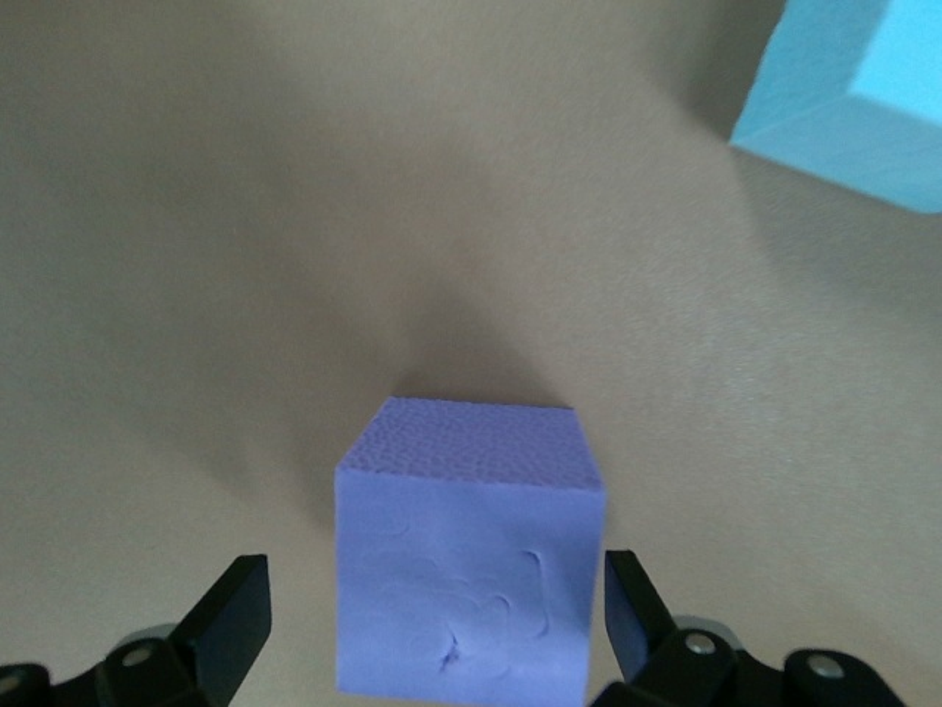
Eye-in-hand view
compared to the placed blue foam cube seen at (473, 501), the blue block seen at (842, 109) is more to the right in this shot.
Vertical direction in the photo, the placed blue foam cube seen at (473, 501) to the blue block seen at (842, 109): up.
